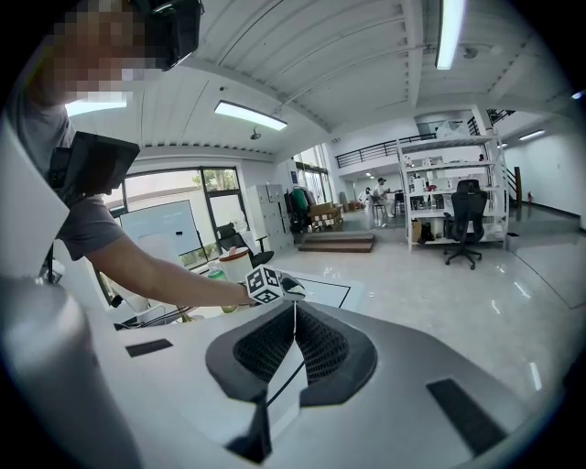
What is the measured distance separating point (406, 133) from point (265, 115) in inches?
291.73

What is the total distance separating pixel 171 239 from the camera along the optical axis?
1.835 m

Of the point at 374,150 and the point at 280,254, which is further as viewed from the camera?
the point at 374,150

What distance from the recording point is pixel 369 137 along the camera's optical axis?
581.6cm

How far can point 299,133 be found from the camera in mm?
2937

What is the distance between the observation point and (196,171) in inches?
104.16

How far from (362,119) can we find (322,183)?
13.502 feet

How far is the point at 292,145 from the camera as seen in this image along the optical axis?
3.458 metres

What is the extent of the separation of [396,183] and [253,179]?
28.525 ft

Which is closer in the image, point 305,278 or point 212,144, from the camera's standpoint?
point 305,278

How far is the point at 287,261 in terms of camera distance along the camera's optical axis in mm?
3126

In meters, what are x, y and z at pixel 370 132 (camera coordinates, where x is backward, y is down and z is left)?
(-5.676, -5.292, -3.984)

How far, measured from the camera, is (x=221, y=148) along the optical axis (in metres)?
2.705

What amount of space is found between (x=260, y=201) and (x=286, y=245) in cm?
140.8

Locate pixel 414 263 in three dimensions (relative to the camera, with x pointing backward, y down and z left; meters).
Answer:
(-1.765, 0.458, -1.916)

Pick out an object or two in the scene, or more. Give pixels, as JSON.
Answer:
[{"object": "glossy pale floor", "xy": [514, 285]}]

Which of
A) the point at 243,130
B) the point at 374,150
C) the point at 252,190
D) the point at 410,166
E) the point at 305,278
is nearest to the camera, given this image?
the point at 305,278

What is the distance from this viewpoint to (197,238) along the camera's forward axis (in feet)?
7.231
